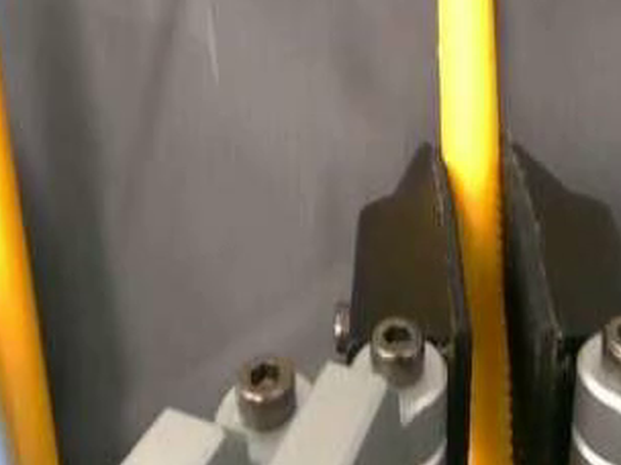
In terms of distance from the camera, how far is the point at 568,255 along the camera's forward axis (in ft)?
0.331

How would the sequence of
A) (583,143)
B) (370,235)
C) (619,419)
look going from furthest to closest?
(583,143)
(370,235)
(619,419)

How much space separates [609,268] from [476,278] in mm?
30

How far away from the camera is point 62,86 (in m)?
0.184

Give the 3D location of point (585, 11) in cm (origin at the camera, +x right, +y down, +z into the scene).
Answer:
(7.2, -4.3, 16.3)

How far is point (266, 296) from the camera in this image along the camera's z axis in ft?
0.527

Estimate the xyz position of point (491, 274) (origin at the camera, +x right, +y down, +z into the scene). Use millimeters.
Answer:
(35, 6, 125)

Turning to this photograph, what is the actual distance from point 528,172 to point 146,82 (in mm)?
105

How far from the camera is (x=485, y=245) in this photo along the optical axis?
126 mm

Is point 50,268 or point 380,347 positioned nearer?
point 380,347

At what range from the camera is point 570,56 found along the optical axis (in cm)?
16.2

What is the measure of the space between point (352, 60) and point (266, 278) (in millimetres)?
48

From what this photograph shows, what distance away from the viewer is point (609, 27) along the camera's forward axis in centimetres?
16.1

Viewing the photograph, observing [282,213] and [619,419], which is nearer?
[619,419]

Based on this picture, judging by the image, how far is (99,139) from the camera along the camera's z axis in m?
0.179

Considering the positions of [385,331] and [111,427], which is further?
[111,427]

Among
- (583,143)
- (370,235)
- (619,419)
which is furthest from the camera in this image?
(583,143)

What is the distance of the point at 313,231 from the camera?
0.162m

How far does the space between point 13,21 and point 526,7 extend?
136mm

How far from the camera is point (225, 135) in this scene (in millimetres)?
173

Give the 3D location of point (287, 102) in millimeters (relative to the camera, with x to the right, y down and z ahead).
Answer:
(-5, -25, 172)
